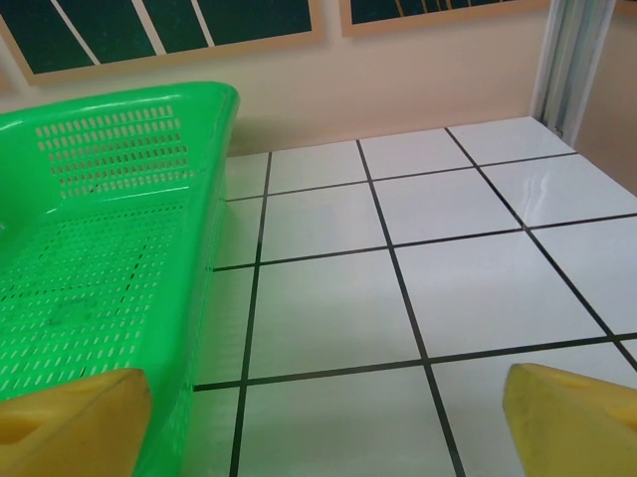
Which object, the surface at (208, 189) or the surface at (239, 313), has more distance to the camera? the surface at (239, 313)
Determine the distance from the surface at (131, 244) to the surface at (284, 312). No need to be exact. about 0.16 m
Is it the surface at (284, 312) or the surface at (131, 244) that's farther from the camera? the surface at (131, 244)
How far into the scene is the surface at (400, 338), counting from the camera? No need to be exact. about 0.23 m
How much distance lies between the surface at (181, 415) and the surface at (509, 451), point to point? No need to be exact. about 0.15 m
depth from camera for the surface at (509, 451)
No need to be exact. about 0.17 m
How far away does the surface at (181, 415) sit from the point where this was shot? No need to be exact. about 0.19 m
